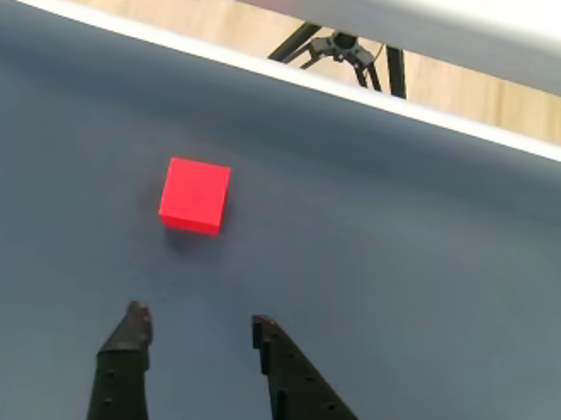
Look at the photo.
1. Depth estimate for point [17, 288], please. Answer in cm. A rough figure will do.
Approx. 20 centimeters.
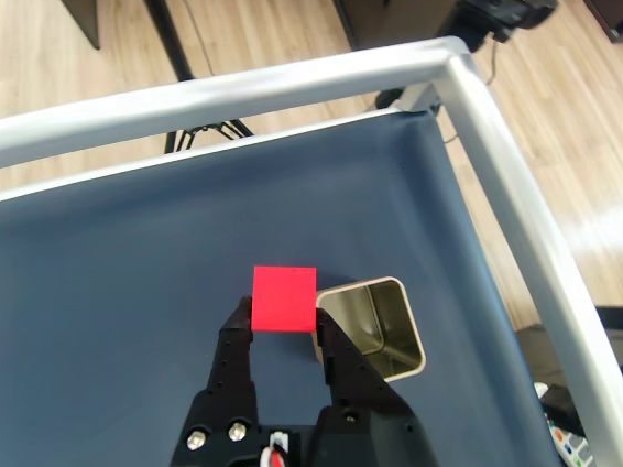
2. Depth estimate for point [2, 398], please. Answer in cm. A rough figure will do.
Approx. 21 centimeters.
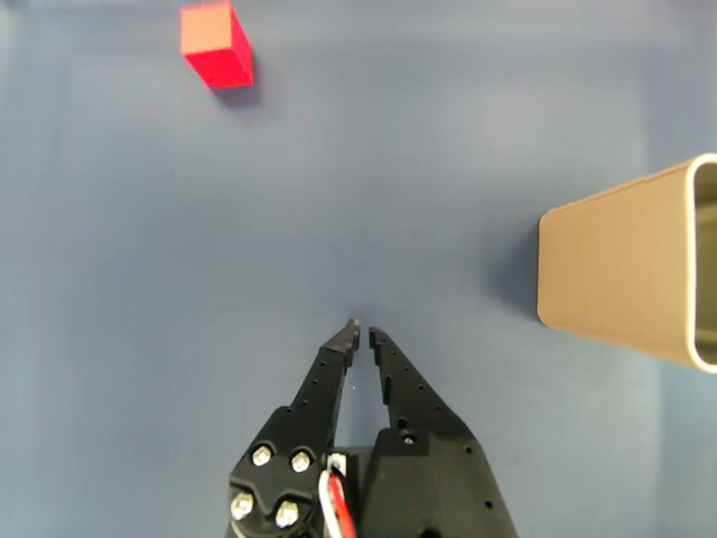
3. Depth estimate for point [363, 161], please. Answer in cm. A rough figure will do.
Approx. 17 centimeters.
